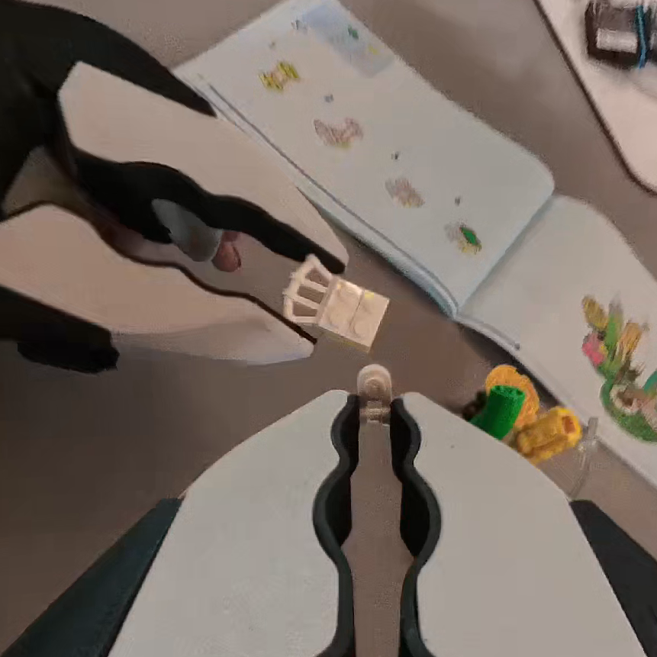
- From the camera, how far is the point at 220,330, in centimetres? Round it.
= 18
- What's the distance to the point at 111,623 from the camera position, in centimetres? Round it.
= 7
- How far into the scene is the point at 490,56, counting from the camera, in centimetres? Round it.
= 45
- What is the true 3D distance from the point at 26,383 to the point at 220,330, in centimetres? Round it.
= 13
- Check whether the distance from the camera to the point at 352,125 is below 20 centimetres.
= No.
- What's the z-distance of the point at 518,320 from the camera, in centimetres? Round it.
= 34
